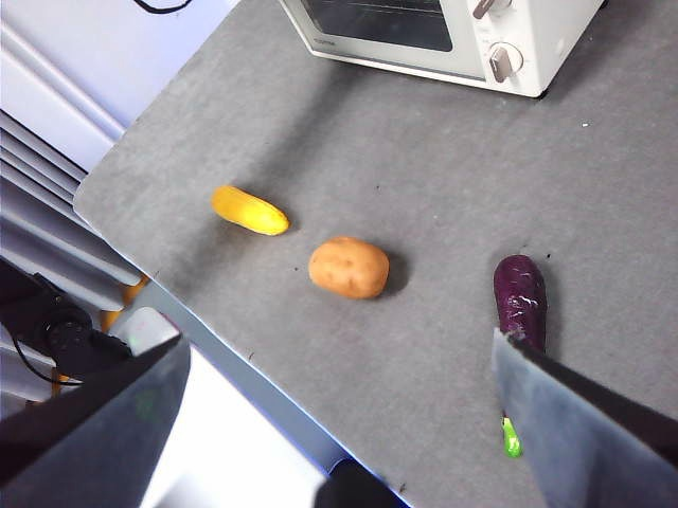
The potato is at a depth of 47 centimeters.
The approach-axis offset between the TCP and the eggplant is 24 centimeters.
With respect to the gripper tips, the lateral displacement of the eggplant is 15 centimeters to the right.
